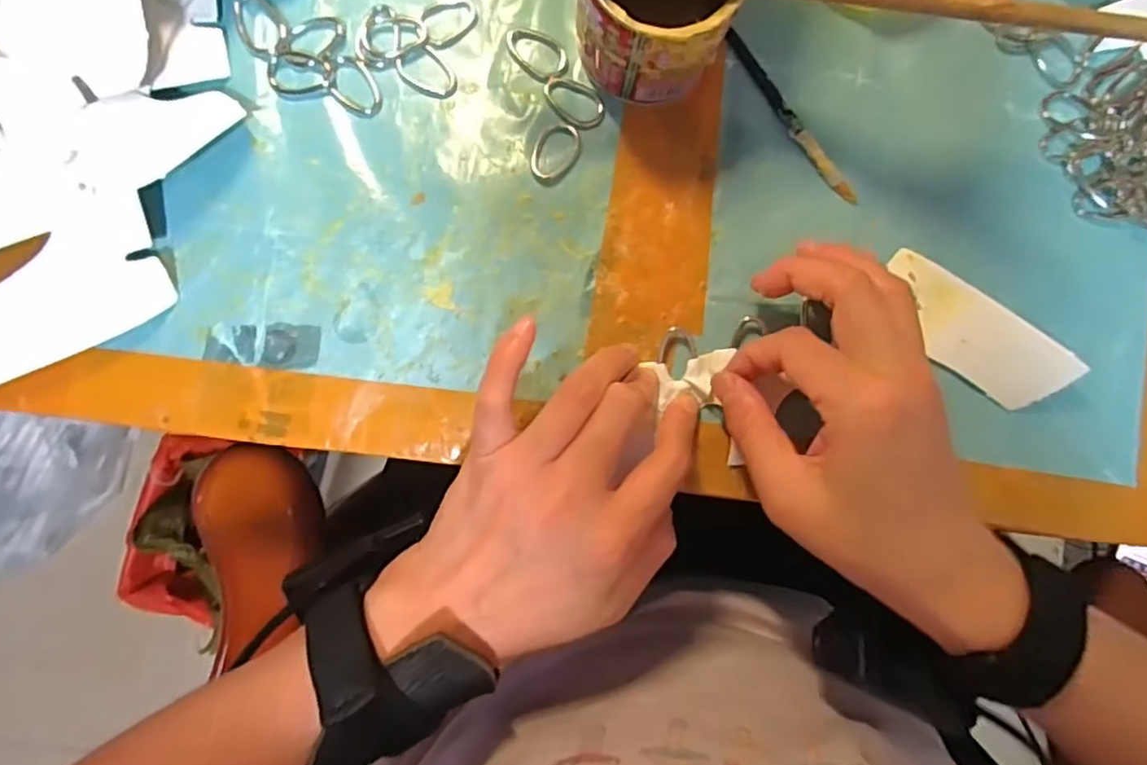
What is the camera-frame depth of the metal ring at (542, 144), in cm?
29.7
